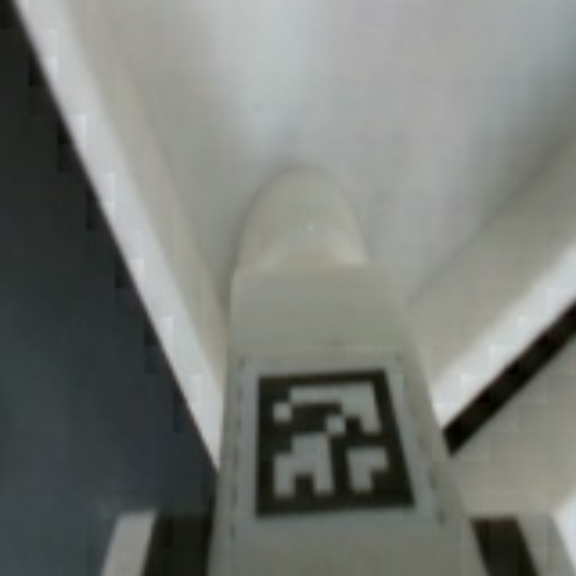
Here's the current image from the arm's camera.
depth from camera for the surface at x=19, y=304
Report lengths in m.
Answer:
0.144 m
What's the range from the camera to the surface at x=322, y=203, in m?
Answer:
0.132 m
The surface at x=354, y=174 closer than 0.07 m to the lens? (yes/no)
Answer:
no
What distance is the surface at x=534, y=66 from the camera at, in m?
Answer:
0.140 m
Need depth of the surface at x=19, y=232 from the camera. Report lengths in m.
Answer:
0.140 m
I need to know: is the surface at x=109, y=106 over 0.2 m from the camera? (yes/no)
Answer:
no
